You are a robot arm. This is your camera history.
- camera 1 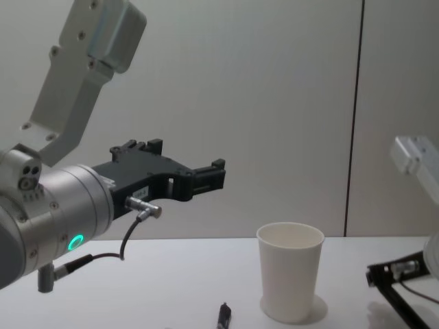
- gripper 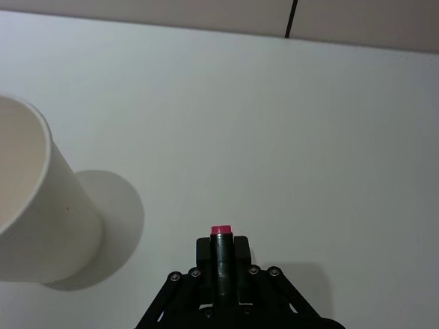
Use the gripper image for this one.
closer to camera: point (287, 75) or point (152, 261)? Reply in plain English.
Pretty sure it's point (152, 261).
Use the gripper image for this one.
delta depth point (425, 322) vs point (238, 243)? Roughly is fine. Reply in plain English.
It's 5 cm farther away.
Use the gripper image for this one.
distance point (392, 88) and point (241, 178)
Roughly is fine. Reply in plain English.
It's about 17 cm.
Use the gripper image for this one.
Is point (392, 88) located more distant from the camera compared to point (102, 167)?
yes
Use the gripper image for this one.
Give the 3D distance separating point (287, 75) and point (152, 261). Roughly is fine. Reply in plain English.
I get 21 cm.
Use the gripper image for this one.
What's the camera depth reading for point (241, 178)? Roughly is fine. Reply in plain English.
Close to 24 cm.
